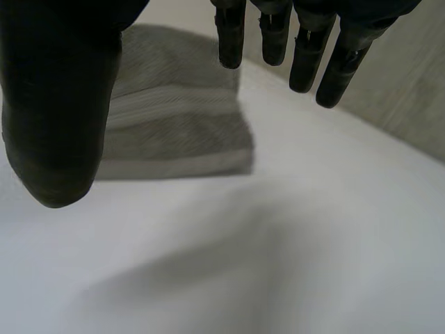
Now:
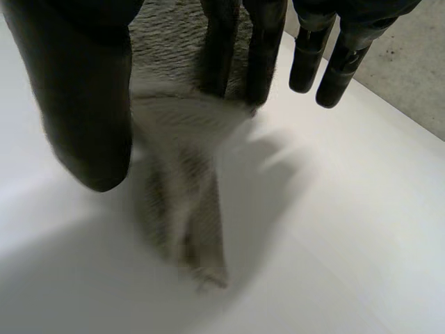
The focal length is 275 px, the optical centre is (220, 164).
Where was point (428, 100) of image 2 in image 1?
out of view
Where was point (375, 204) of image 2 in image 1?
out of view
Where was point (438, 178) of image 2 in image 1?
out of view
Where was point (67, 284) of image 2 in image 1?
out of view
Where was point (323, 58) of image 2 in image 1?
[427, 156]
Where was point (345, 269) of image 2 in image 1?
out of view
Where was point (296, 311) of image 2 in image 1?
out of view
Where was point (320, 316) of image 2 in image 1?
out of view
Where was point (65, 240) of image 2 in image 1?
out of view
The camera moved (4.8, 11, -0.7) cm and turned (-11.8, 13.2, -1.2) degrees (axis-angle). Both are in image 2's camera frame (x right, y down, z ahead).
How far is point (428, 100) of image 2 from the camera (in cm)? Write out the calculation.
Same point in image 1: out of view, so can't triangulate
Depth ~ 52.5 cm
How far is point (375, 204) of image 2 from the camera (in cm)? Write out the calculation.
Same point in image 1: out of view, so can't triangulate
Depth ~ 33.4 cm
